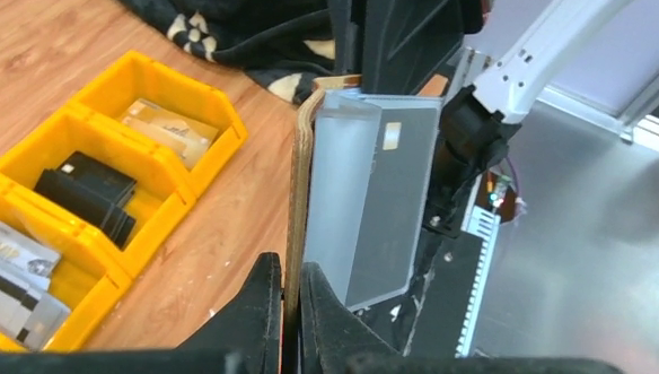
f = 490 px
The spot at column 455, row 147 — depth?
Roughly 60.7 cm.

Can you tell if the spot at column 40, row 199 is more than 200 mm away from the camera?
Yes.

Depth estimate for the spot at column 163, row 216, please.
Roughly 52.1 cm.

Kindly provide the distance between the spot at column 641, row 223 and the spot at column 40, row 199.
Roughly 78.7 cm.

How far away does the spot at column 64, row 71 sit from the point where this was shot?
Roughly 66.8 cm.

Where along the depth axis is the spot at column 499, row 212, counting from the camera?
Roughly 68.5 cm.

